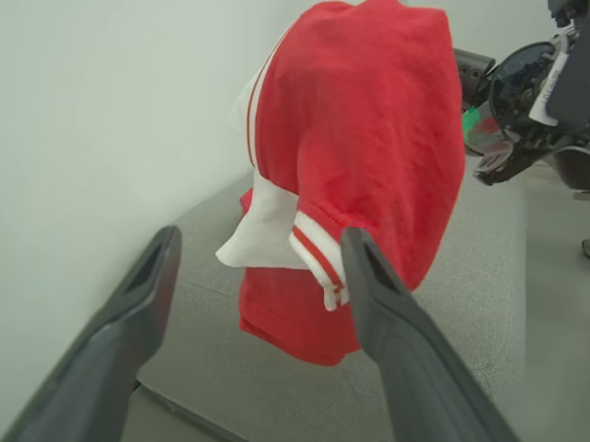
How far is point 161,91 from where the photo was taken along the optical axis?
2.179 feet

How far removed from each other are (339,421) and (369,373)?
0.253ft

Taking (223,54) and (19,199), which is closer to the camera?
(19,199)

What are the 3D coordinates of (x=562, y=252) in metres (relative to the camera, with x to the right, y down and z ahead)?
(0.831, 0.098, 1.281)

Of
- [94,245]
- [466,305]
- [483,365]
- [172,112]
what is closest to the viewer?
[483,365]

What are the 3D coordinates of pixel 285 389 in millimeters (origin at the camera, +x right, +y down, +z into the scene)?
(-10, 209, 489)

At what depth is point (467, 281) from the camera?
532 mm

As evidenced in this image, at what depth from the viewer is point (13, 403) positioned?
21.53 inches

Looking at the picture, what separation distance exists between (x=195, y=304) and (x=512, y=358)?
1.270ft

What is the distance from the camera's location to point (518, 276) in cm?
59.7

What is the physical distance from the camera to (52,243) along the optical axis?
1.783ft

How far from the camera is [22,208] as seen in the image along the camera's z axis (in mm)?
489

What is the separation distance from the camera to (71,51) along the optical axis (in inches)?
19.51

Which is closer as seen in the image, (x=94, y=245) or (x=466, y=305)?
(x=466, y=305)

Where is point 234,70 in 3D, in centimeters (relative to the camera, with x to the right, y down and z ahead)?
(-12.5, -31.8, 83.3)

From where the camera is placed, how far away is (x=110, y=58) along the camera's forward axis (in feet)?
1.814

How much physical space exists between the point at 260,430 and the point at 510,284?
395 mm

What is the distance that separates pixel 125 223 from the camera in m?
0.670

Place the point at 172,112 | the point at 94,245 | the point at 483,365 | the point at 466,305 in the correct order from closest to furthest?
the point at 483,365 → the point at 466,305 → the point at 94,245 → the point at 172,112

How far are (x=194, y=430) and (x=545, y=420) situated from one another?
645 mm

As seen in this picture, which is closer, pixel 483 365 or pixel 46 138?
pixel 483 365

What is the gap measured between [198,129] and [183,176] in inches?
3.87

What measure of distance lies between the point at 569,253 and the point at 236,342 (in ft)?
3.988
